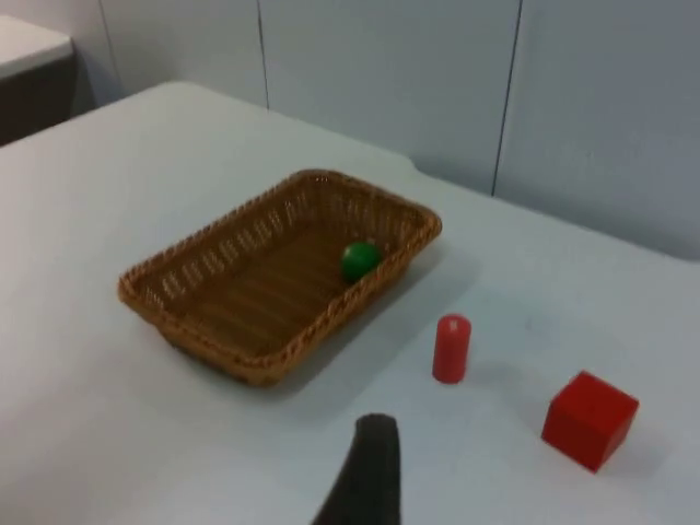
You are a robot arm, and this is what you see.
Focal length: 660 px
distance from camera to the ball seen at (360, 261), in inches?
26.0 in
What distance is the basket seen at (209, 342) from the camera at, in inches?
21.4 in
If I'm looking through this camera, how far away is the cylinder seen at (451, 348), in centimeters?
56.3 cm
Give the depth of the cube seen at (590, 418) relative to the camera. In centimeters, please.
49.9 cm
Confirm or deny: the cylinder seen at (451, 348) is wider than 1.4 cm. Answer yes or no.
yes
